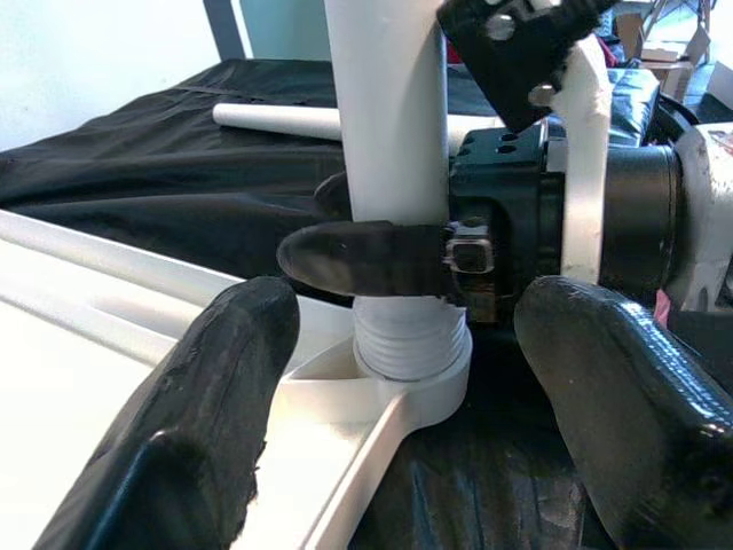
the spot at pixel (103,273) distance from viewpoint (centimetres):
29.1
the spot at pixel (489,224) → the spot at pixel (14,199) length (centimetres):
36.4
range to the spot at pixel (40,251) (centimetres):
31.4
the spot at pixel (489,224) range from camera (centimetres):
13.4
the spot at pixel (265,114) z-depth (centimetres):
44.8
